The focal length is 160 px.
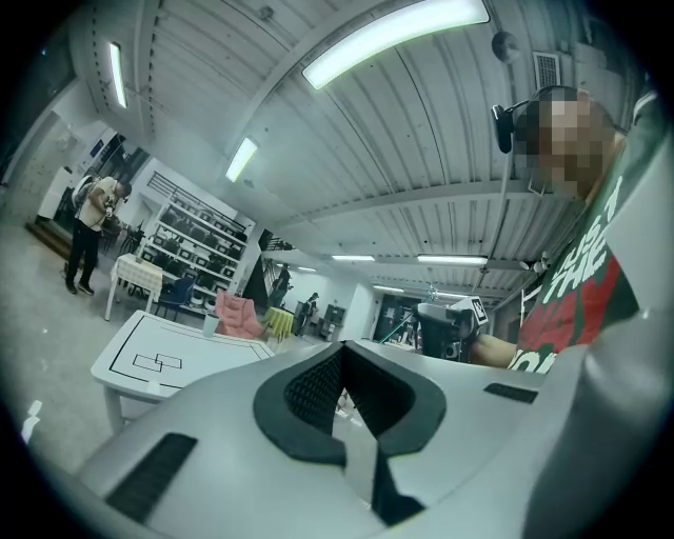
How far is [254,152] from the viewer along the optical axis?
1538 mm

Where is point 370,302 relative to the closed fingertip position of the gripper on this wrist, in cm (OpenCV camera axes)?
(113.2, 123.5, 549.1)

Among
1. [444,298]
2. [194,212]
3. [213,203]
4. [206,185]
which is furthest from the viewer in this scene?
[213,203]

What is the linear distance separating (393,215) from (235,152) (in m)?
2.679

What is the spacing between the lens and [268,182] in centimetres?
266.5

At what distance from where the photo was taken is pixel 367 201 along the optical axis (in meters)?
2.385

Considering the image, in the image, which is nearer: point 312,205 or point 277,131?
point 277,131

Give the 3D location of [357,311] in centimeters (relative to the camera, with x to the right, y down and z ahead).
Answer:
(65.9, 153.7, 539.8)

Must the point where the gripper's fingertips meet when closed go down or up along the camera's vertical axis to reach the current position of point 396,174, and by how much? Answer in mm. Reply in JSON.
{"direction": "up", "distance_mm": 1245}

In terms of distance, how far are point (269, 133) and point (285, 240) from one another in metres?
3.921

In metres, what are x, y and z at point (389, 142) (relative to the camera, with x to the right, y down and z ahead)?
(0.550, -1.360, 1.431)

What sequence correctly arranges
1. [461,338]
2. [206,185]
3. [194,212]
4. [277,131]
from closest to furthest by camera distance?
[461,338] < [277,131] < [194,212] < [206,185]

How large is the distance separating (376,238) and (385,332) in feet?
11.613

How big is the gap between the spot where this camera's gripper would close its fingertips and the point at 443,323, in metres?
0.245

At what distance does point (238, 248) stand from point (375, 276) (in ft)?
14.888

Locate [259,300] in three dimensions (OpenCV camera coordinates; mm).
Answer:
(-2894, 1230, 5414)

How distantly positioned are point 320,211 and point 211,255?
258.9 centimetres

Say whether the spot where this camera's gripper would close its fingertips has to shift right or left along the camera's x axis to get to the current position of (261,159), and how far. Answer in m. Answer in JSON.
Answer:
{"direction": "left", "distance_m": 1.239}

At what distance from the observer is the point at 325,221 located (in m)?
3.464

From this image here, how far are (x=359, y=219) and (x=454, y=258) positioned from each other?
189.0 centimetres

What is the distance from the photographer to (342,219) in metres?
3.197

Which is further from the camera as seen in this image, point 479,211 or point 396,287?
point 396,287

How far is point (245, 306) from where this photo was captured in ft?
7.724

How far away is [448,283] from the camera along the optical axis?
4.557 metres

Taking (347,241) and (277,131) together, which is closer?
(277,131)

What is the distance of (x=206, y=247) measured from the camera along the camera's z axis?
272.6 cm

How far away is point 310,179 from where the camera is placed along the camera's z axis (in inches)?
93.02
